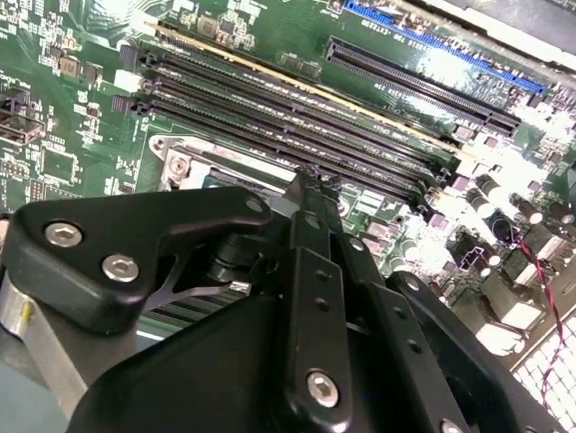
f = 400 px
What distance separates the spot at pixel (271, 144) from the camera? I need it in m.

0.182

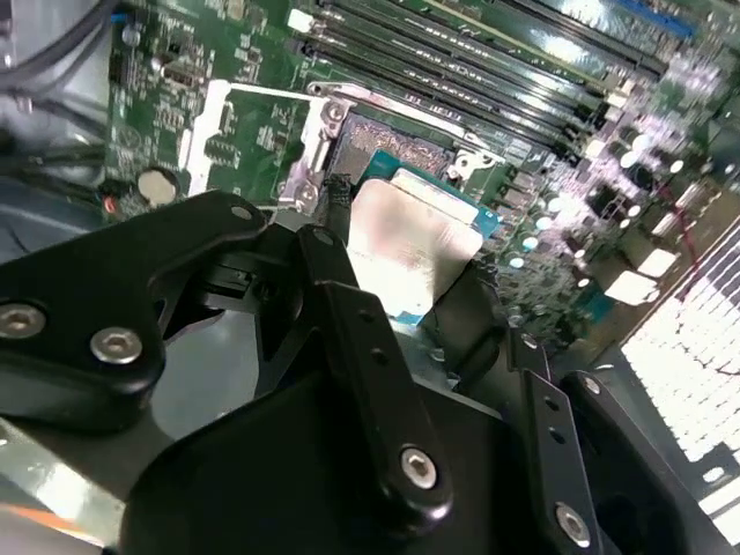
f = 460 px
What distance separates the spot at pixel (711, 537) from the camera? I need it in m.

0.080

